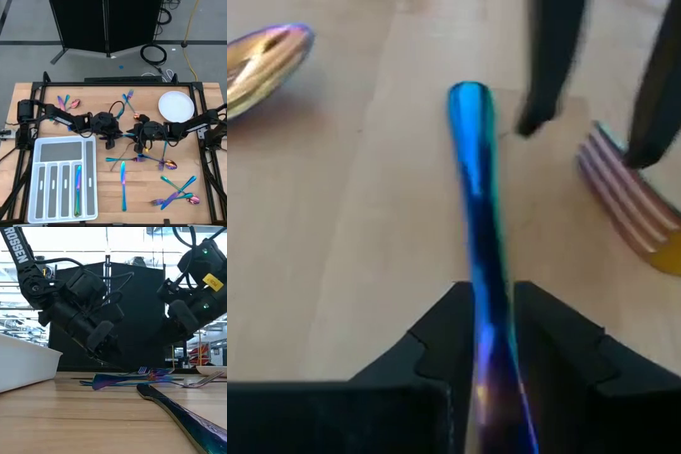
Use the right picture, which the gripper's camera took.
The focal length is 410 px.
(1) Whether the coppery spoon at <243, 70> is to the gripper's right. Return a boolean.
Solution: false
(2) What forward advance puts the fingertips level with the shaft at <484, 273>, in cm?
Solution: approximately 1.7 cm
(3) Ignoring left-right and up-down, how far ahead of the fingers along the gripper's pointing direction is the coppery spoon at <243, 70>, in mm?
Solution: approximately 64 mm
